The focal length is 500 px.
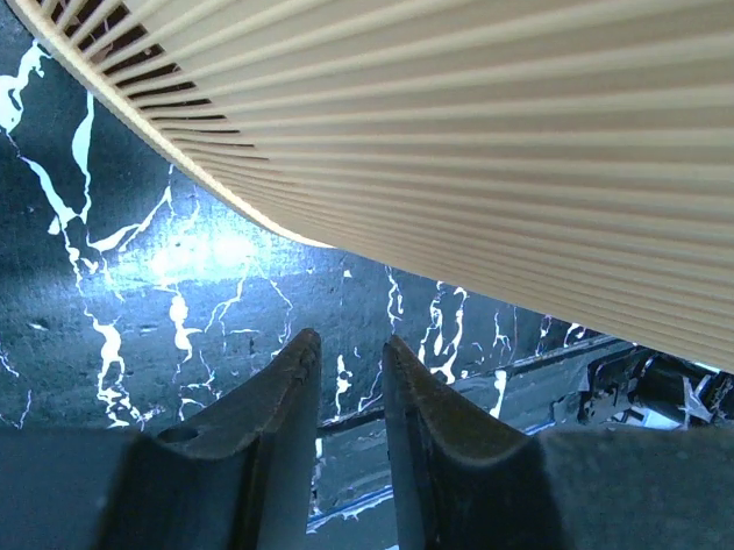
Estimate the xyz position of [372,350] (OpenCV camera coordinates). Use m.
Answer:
(0.004, 0.049, 0.325)

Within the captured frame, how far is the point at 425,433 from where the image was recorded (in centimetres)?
7.5

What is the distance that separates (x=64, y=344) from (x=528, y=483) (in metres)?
0.236

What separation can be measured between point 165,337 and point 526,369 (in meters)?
0.301

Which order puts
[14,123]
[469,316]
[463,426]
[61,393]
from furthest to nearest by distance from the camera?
[469,316], [61,393], [14,123], [463,426]

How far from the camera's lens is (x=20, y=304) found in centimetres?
20.7

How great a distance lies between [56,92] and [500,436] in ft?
0.690

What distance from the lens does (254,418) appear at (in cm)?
8.2

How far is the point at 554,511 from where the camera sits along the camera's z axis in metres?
0.033

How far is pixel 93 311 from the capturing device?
0.224m

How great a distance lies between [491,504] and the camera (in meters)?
0.046

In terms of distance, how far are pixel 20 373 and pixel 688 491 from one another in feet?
0.827

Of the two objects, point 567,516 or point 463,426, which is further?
point 463,426

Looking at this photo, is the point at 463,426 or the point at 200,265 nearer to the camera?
the point at 463,426

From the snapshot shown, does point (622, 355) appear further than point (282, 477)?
Yes

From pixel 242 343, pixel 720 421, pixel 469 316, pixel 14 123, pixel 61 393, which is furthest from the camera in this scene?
pixel 720 421

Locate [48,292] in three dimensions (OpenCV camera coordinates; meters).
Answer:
(-0.137, 0.008, 0.212)

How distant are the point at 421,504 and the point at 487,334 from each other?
329 mm

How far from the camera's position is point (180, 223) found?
235mm

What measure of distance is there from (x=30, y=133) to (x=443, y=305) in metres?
0.254

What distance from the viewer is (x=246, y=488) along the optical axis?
0.056 m

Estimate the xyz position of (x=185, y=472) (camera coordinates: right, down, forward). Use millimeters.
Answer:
(-16, 17, 44)

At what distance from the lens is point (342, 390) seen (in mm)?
319
